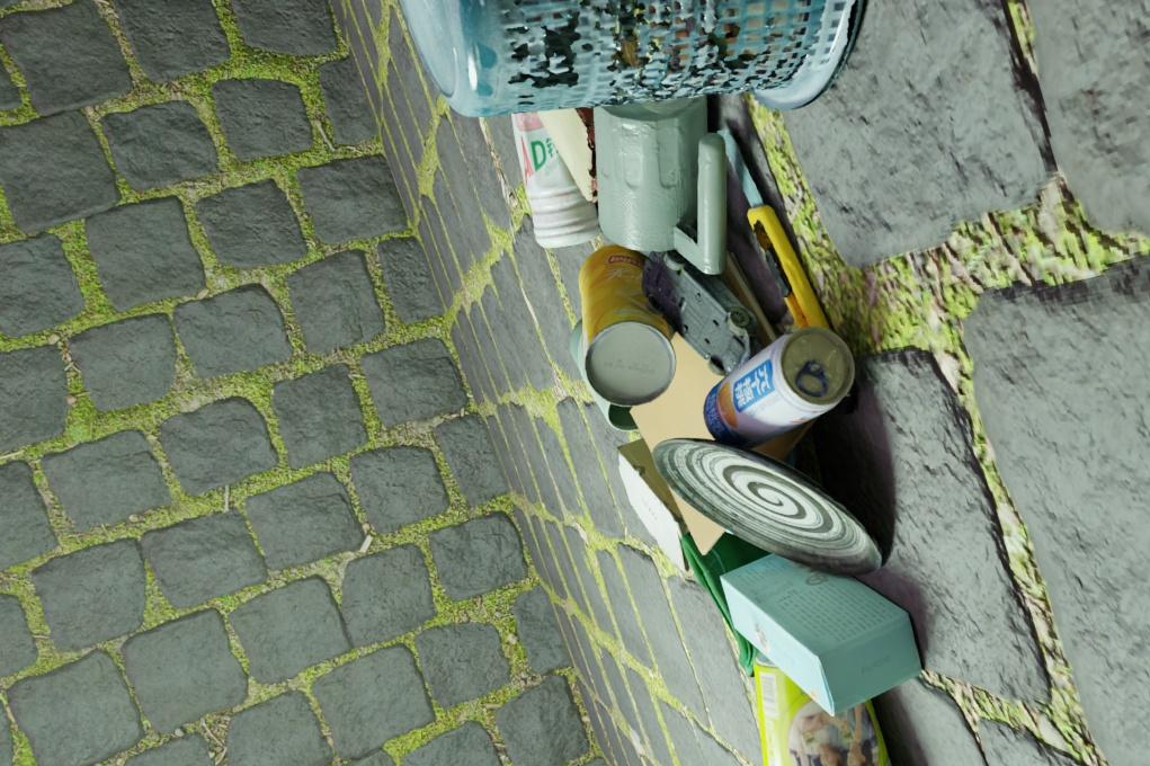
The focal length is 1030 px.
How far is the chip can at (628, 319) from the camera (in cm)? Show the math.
Edges: (611, 245), (636, 405)
Physical size across the line of sight ≈ 13.5 cm
Apparent size = √((636 - 611)² + (405 - 245)²) = 162 px
Depth = focal length · physical size / apparent size = 1030 · 13.5 / 162 = 85.8 cm
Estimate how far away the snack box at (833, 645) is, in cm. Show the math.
Edges: (752, 561), (895, 687)
Physical size across the line of sight ≈ 14.1 cm
Apparent size = √((895 - 752)² + (687 - 561)²) = 191 px
Depth = focal length · physical size / apparent size = 1030 · 14.1 / 191 = 76.0 cm
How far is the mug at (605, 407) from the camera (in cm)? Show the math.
Edges: (621, 324), (621, 430)
Physical size across the line of sight ≈ 10.3 cm
Apparent size = 430 - 324 = 106 px
Depth = focal length · physical size / apparent size = 1030 · 10.3 / 106 = 100.1 cm
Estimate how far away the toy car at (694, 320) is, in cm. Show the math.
Edges: (648, 254), (751, 357)
Physical size across the line of sight ≈ 10.7 cm
Apparent size = √((751 - 648)² + (357 - 254)²) = 146 px
Depth = focal length · physical size / apparent size = 1030 · 10.7 / 146 = 75.5 cm
